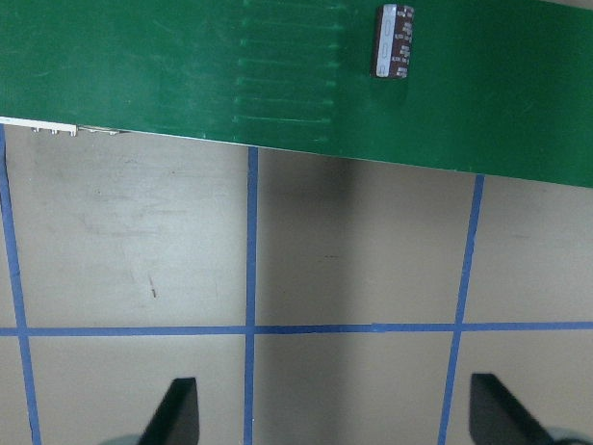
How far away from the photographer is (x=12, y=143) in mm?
427

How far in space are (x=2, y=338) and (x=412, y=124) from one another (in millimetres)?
474

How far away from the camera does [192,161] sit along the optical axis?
447 millimetres

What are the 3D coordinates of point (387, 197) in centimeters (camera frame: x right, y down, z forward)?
(9.7, -2.6, 47.4)

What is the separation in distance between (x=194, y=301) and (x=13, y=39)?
28.9 centimetres

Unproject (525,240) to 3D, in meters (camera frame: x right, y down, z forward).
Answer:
(0.257, 0.020, 0.501)

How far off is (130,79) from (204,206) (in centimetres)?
14.9

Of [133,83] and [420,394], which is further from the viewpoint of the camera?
[420,394]

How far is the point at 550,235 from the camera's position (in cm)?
50.2

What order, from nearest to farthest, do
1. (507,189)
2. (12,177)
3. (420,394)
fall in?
(12,177)
(507,189)
(420,394)

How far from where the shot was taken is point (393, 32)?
0.36 metres

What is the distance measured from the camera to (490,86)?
1.266ft

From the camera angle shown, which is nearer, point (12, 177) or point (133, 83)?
point (133, 83)

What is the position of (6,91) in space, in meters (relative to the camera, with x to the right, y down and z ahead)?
(-0.226, -0.102, 0.345)

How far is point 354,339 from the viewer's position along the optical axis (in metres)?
0.51

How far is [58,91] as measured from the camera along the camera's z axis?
349 mm

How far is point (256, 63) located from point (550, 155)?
10.84 inches

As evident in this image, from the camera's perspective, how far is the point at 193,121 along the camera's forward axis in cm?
36.4

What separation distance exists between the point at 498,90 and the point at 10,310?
527mm

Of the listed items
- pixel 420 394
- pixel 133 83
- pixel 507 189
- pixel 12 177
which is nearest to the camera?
pixel 133 83

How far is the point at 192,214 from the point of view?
0.46m

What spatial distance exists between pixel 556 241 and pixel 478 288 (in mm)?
102

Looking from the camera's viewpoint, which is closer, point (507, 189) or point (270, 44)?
point (270, 44)
